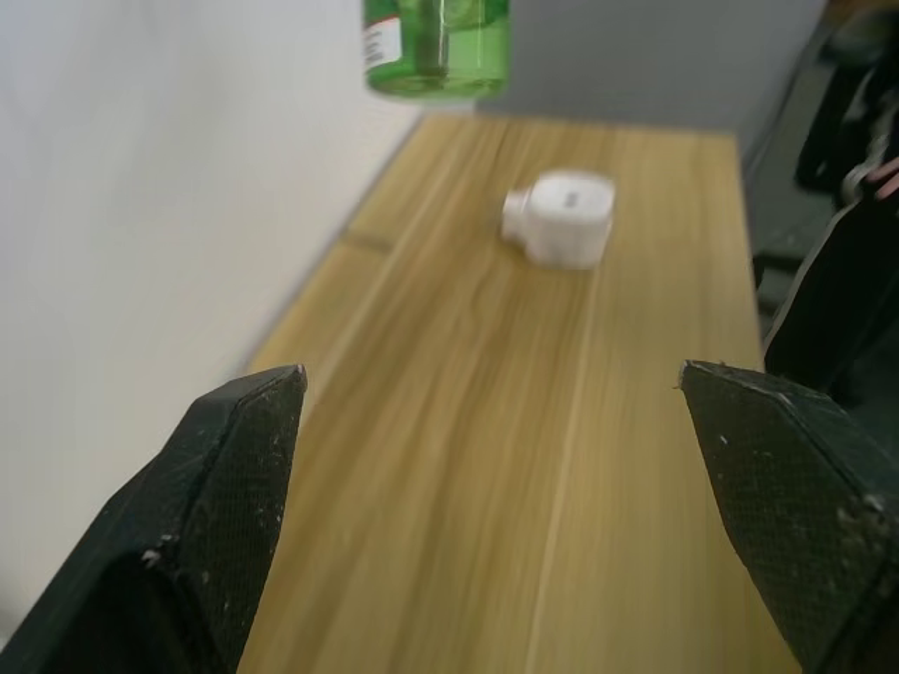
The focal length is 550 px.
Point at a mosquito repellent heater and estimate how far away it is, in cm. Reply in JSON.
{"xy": [561, 216], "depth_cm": 37.8}
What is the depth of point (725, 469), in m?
0.09
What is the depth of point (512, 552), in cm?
24.5
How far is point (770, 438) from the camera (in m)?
0.07
